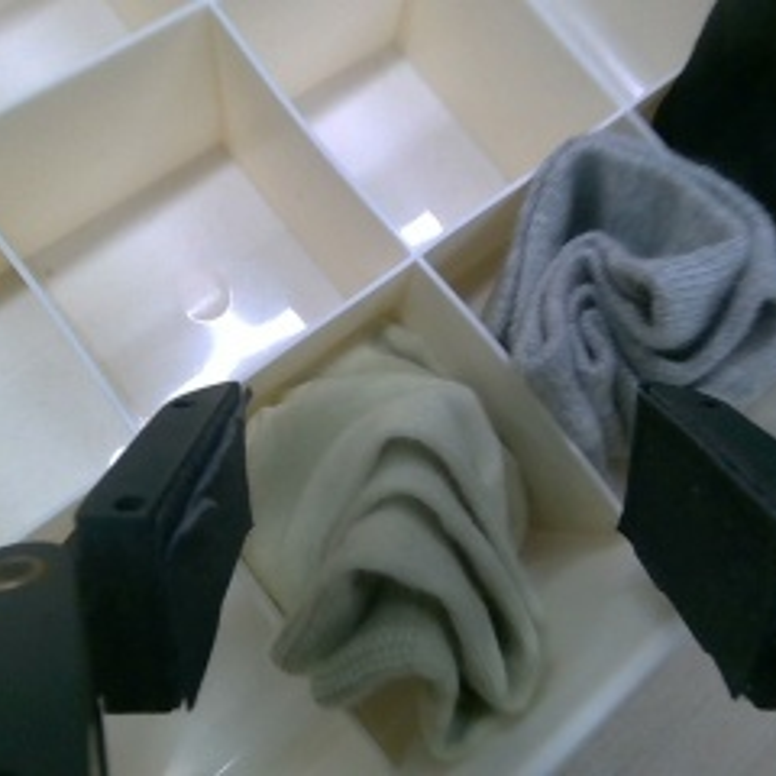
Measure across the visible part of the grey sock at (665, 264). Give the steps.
Actual size ≈ 4.6 cm
Opposite edges: (525, 370), (753, 199)
Size in the image = √((753 - 525)² + (370 - 199)²) = 285 px
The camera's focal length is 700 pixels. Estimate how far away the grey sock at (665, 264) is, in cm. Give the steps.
Depth = focal length · actual size / size in the image = 700 · 4.6 / 285 = 11.3 cm
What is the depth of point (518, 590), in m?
0.097
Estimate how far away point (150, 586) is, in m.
0.064
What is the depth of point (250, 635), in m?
0.152
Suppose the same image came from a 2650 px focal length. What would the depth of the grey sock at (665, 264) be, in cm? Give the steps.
Depth = focal length · actual size / size in the image = 2650 · 4.6 / 285 = 42.8 cm
